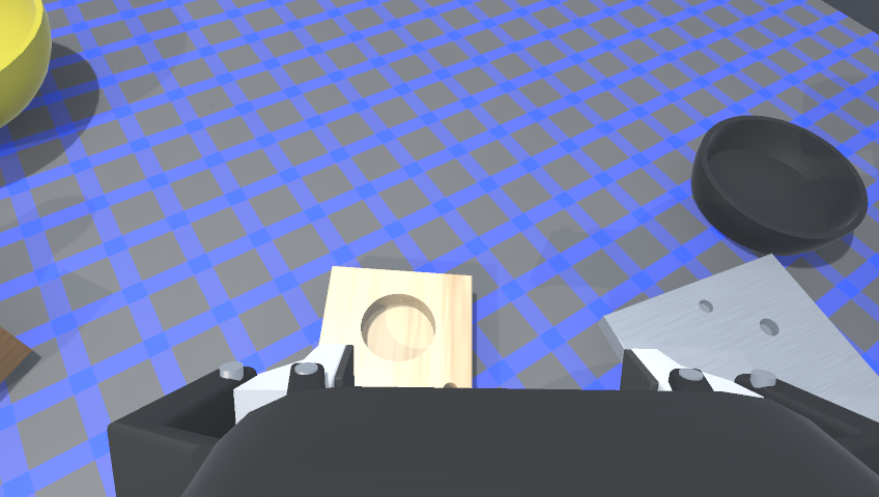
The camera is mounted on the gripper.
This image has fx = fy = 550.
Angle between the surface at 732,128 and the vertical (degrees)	7°
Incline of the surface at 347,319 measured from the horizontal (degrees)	0°
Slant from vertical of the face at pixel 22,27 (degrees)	33°
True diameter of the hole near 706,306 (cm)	0.6 cm
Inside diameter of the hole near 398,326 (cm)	3.1 cm
